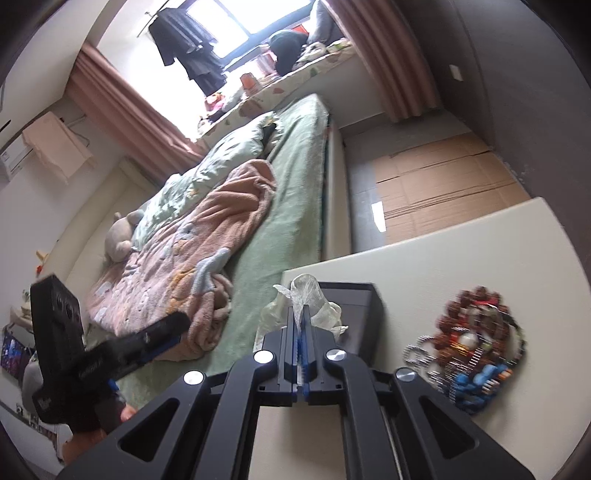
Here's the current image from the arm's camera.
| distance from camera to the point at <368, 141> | 1.388 m |
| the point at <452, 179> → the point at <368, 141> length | 0.746 m |
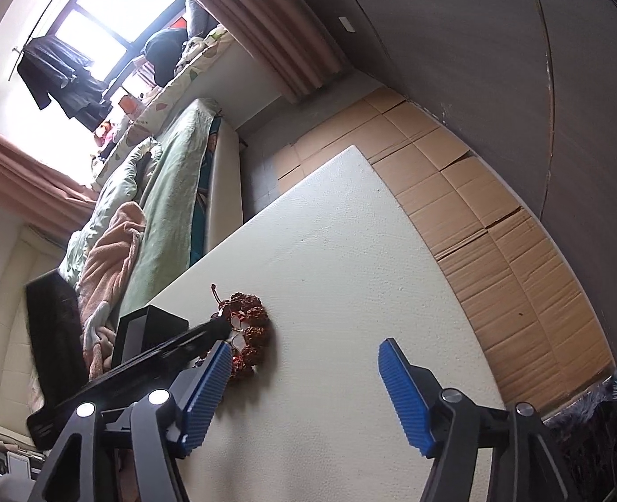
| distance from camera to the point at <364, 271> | 0.211 m |
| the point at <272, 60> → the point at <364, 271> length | 1.506 m |
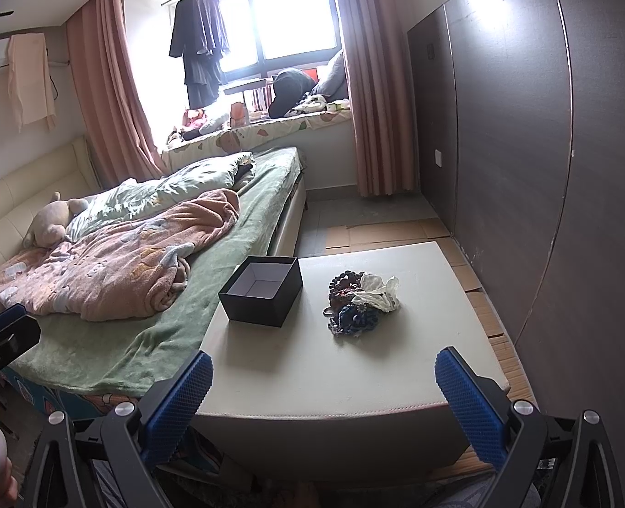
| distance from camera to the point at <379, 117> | 1.621 m |
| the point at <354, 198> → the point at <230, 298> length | 1.737 m |
